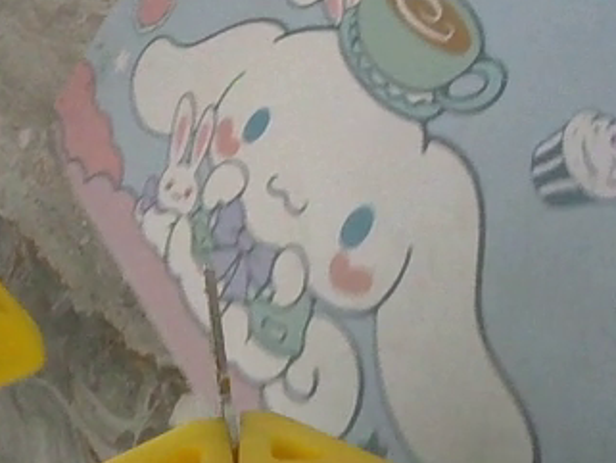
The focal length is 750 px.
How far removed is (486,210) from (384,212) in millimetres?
18

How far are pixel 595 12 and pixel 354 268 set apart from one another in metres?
0.06

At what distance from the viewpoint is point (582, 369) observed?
0.347ft

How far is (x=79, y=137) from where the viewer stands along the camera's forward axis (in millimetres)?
190

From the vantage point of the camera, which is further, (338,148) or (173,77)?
(173,77)

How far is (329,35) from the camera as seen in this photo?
0.15 metres

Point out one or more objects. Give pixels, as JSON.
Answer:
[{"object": "key", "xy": [217, 337]}]

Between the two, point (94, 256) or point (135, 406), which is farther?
point (94, 256)

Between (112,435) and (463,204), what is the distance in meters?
0.19

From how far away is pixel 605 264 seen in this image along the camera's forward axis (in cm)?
10.7

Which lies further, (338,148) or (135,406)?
(135,406)

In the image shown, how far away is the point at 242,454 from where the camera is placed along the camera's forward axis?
0.267 feet

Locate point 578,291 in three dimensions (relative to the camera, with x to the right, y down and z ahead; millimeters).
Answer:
(37, 8, 108)

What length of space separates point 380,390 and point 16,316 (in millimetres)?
130

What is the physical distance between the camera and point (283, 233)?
14.2 centimetres

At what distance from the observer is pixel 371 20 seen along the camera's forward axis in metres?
0.14

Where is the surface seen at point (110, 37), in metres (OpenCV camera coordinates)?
(-0.053, -0.052, 0.192)

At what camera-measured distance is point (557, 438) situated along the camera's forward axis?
106 millimetres
